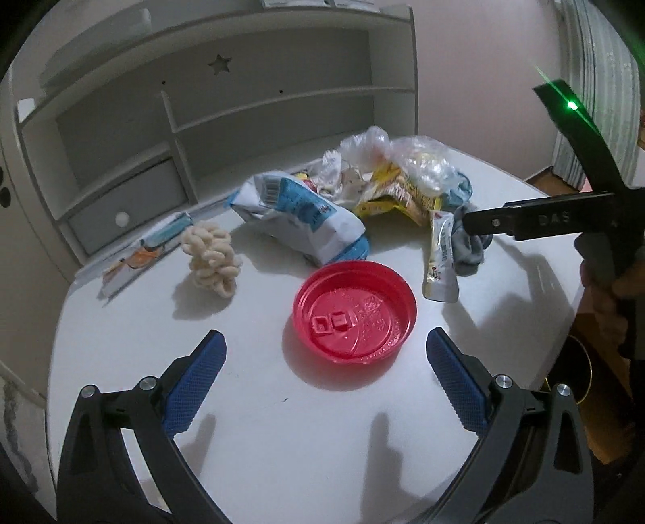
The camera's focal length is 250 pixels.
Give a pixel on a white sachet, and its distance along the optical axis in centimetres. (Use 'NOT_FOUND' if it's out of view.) (439, 258), 20.1cm
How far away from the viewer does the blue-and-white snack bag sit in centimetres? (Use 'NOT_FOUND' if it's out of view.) 21.0cm
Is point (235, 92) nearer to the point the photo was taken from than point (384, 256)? no
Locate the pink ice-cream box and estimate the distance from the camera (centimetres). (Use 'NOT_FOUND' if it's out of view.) NOT_FOUND
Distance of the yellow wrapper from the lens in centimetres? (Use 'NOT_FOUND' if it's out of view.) 21.7cm
